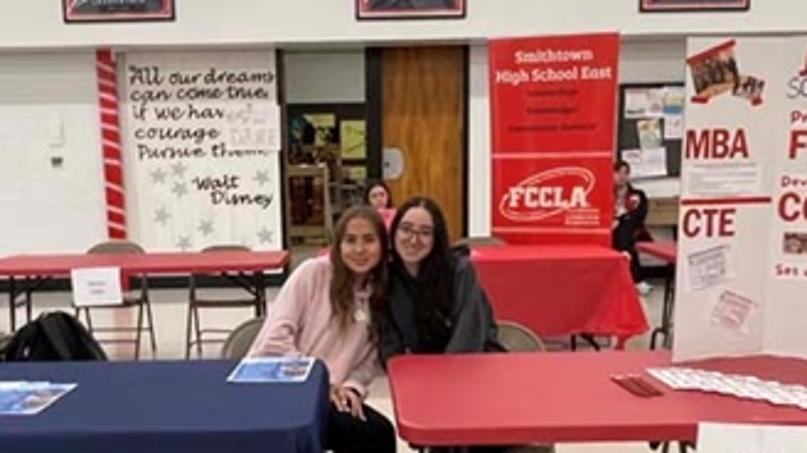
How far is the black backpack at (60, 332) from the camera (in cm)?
296.3
